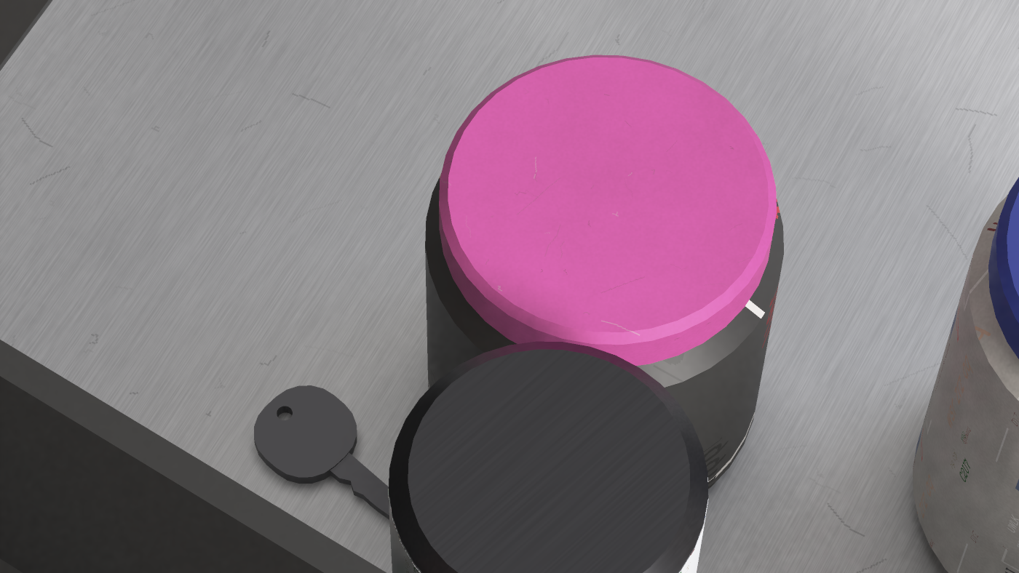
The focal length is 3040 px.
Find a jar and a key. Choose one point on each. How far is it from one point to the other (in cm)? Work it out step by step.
Jar: pixel (612, 234), depth ≈ 67.9 cm
Key: pixel (316, 443), depth ≈ 75.7 cm
Difference across the image ≈ 8.7 cm
Depth difference = 75.7 − 67.9 = 7.8 cm
Distance = √(difference across the image² + depth difference²) = √(8.7² + 7.8²) = 11.7 cm
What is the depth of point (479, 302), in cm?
67.9
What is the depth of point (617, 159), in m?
0.689
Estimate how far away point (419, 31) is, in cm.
82.2
